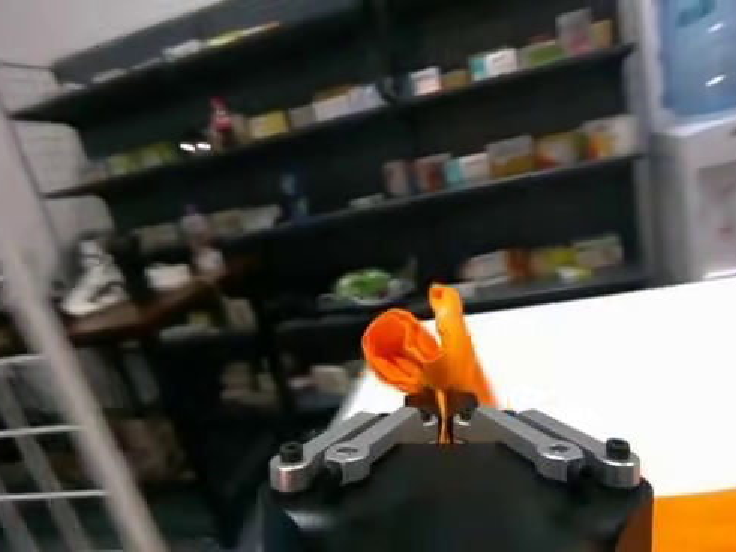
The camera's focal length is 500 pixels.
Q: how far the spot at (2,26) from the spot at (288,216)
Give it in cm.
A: about 148 cm
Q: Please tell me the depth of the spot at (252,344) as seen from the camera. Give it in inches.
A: about 88 in
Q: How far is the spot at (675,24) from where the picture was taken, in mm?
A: about 1281 mm
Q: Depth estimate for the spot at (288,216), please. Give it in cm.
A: about 189 cm
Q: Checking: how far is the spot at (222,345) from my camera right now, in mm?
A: about 2282 mm
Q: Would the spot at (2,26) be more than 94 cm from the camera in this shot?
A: yes
